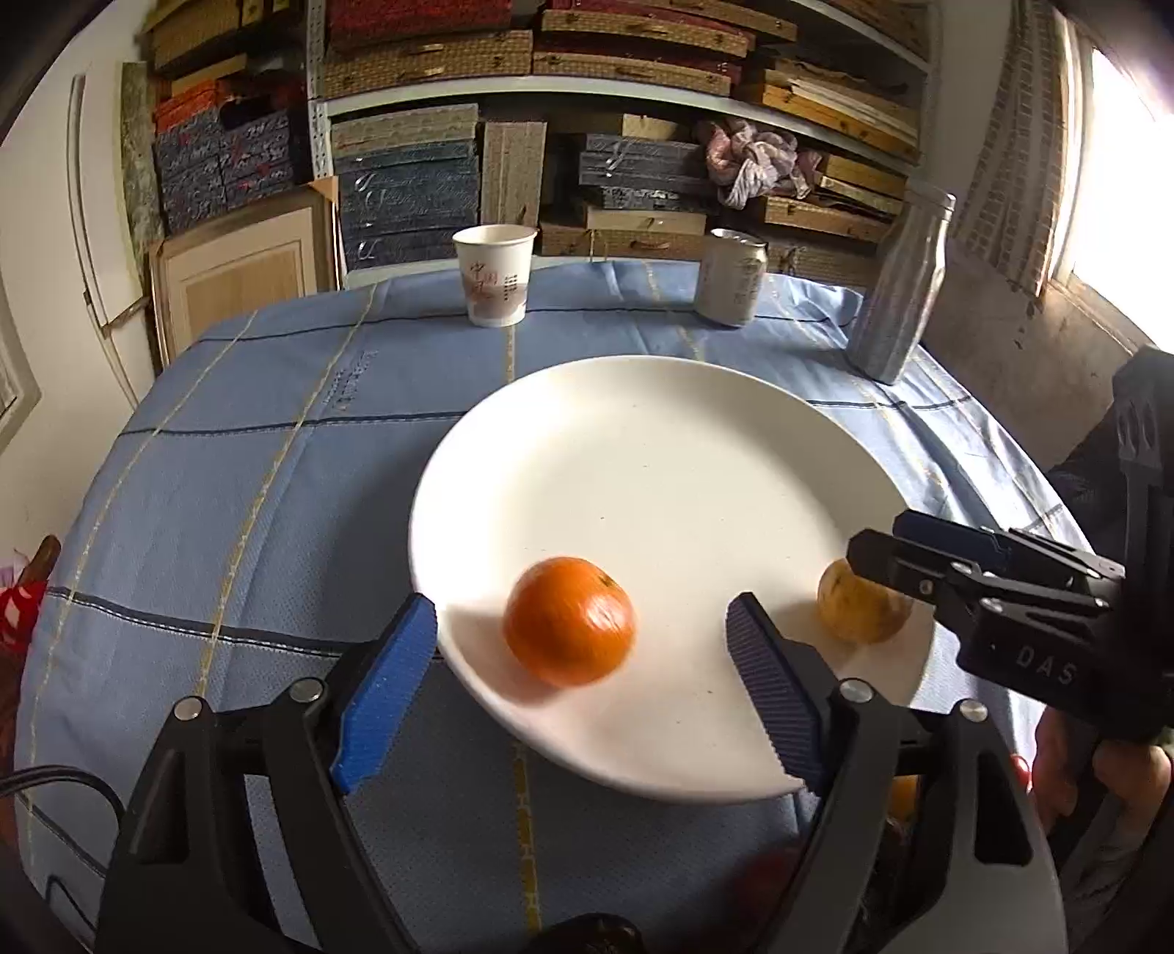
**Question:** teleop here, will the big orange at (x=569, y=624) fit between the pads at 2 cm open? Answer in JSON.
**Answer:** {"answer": false}

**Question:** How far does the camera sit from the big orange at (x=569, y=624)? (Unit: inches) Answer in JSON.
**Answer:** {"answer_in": 5}

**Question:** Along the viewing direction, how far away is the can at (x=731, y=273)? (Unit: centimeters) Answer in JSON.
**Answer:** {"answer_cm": 37}

